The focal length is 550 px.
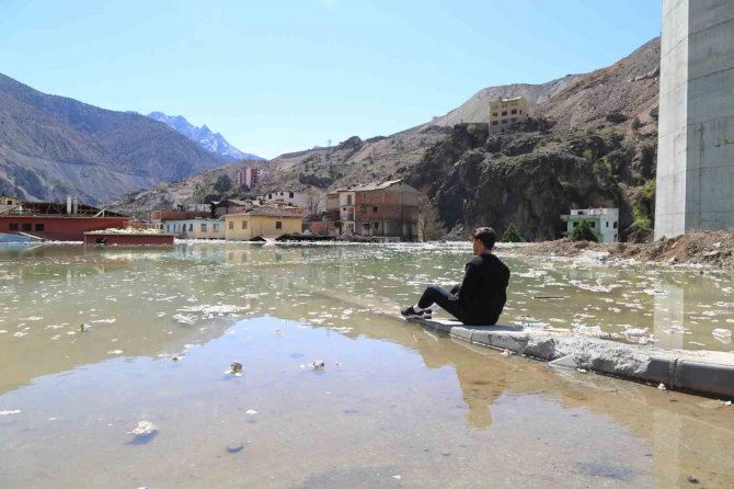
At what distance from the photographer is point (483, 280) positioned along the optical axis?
23.5 ft

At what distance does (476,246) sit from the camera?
7.53 m

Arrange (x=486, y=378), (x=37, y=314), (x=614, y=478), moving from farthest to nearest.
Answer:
1. (x=37, y=314)
2. (x=486, y=378)
3. (x=614, y=478)

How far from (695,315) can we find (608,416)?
614 cm

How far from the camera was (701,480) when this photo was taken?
3.12 metres

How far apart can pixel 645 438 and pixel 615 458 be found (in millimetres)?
505

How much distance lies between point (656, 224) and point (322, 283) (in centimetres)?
1976

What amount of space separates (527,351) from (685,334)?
2.74 meters

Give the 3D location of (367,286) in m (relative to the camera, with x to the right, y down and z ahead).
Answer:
(0.01, 1.12, 14.63)

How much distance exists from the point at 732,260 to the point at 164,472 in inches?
844

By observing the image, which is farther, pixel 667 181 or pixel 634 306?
pixel 667 181

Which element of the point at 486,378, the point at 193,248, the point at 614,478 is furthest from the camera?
the point at 193,248

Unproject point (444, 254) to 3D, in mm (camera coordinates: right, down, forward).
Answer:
(5191, 700, 37125)

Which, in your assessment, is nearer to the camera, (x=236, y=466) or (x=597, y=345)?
(x=236, y=466)

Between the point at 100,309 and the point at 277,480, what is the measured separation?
805cm

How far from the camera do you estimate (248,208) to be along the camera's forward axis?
79.1m

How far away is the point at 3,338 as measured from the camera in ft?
23.7

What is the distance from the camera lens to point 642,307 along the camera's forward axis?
1025cm

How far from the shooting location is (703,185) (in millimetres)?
23141

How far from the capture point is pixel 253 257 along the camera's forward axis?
31.4m

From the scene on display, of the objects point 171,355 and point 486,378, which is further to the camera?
point 171,355

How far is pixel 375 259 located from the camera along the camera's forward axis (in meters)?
30.0

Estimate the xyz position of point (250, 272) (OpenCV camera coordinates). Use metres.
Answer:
(-4.11, 0.98, 19.47)
